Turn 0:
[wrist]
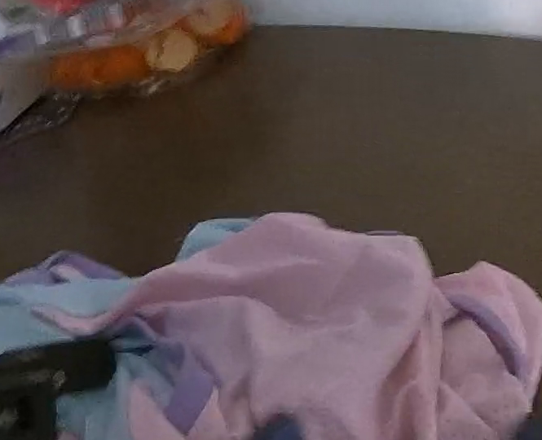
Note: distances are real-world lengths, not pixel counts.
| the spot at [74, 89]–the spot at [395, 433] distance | 46.1 cm |
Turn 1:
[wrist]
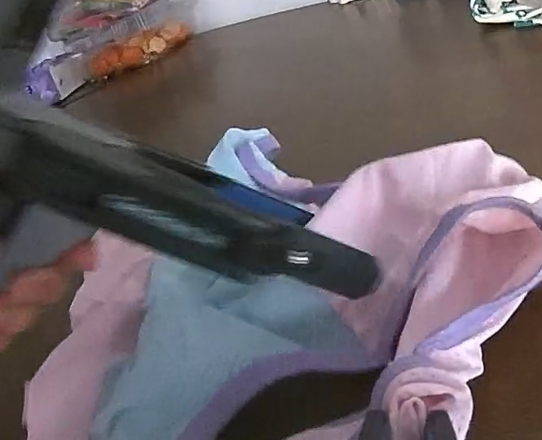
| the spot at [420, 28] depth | 60.0 cm |
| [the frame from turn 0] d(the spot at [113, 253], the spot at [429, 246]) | 16.7 cm |
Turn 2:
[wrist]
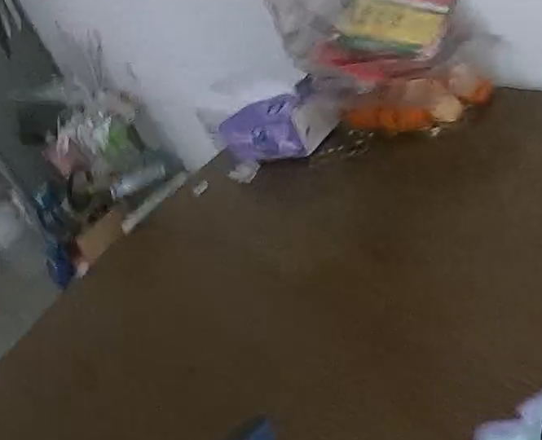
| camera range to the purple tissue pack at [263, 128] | 81.9 cm |
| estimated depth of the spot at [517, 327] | 42.7 cm |
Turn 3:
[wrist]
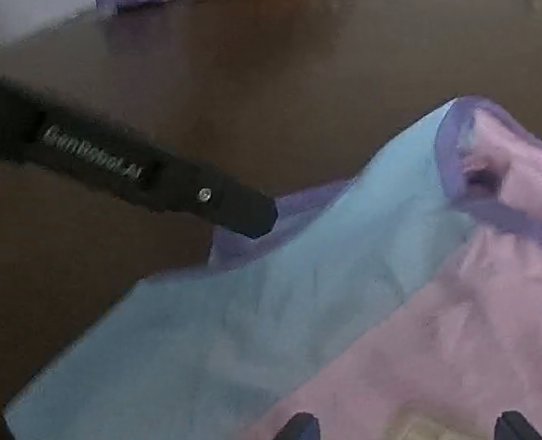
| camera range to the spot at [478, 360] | 19.5 cm |
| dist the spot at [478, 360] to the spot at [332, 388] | 5.1 cm |
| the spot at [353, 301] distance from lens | 23.3 cm |
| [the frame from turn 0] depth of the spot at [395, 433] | 14.3 cm |
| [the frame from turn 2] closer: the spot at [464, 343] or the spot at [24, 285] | the spot at [464, 343] |
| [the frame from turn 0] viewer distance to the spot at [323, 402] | 14.7 cm |
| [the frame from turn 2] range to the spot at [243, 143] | 85.4 cm |
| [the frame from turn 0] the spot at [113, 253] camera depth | 31.7 cm |
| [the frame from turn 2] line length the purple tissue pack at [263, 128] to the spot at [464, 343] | 46.3 cm |
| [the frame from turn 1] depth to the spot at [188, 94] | 71.5 cm |
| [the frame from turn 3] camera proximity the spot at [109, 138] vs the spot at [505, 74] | the spot at [109, 138] |
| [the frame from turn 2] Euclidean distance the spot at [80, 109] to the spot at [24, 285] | 137.9 cm |
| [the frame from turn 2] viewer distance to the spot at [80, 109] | 241.4 cm |
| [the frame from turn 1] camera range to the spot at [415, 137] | 39.4 cm |
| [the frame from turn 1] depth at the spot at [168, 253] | 19.0 cm |
